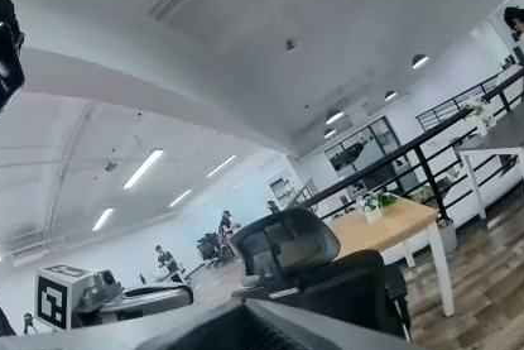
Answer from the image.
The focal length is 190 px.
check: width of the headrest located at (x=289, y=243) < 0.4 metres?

yes

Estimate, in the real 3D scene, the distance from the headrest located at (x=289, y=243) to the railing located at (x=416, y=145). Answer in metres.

roughly 1.923 metres

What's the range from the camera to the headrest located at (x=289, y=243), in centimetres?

roughly 53.4 centimetres

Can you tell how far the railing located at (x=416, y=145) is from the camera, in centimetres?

roughly 145.4 centimetres

